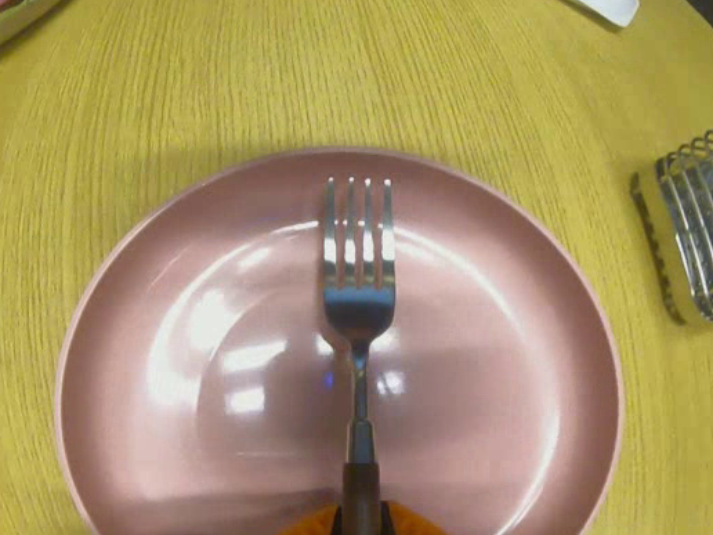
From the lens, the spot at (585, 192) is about 8.6 inches away.
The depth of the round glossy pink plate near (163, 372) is 5.9 inches.
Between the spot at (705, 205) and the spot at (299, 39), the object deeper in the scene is the spot at (299, 39).
